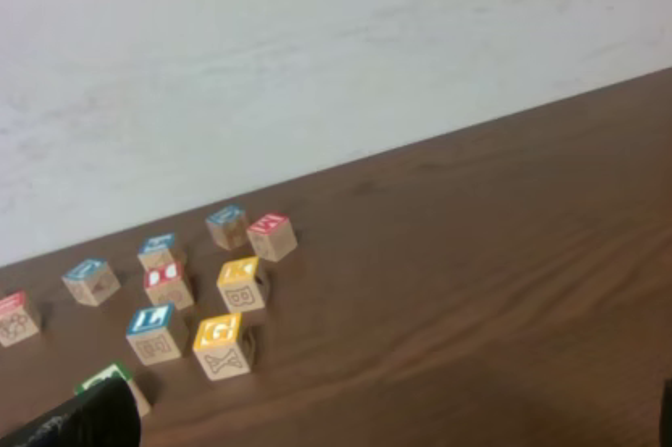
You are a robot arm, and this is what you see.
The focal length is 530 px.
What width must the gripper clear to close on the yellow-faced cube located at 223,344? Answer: 3.8 centimetres
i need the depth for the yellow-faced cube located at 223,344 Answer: 34.8 centimetres
